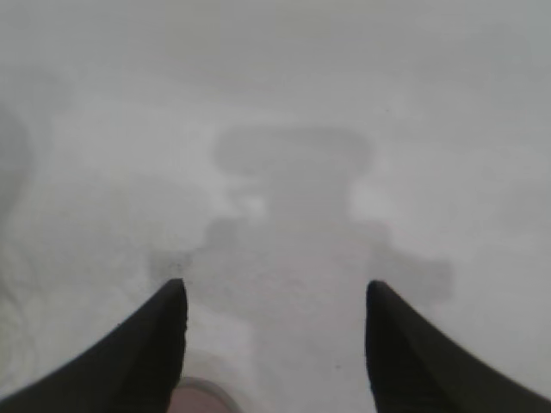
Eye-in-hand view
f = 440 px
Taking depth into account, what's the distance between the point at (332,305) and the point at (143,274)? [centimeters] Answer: 10.5 cm
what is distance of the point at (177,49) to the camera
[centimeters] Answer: 24.8 cm
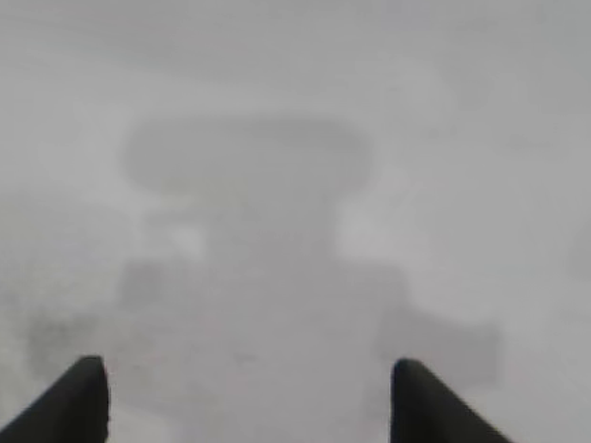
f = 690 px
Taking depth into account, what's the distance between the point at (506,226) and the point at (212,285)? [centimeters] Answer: 10.3 cm
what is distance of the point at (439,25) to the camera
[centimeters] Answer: 24.7 cm
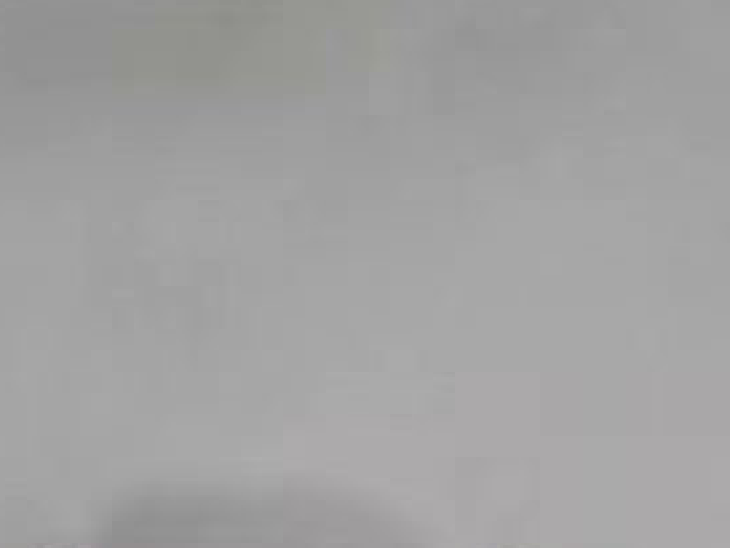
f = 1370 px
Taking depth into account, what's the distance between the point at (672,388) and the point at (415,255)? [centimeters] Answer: 7.8 cm
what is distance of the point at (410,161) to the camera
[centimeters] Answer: 38.4 cm
